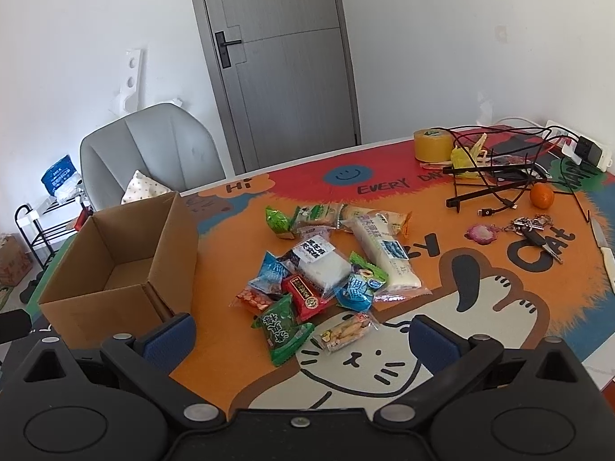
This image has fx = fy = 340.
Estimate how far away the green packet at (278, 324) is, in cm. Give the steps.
Actual span ~ 5.0 cm
Edges: (266, 309), (297, 349)
Span in the image = sqrt((297 - 266)**2 + (349 - 309)**2) = 51 px
Distance from the camera = focal length * actual span / span in the image = 340 * 5.0 / 51 = 33.3 cm
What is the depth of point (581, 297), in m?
0.284
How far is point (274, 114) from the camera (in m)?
2.044
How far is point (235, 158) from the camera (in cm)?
213.7
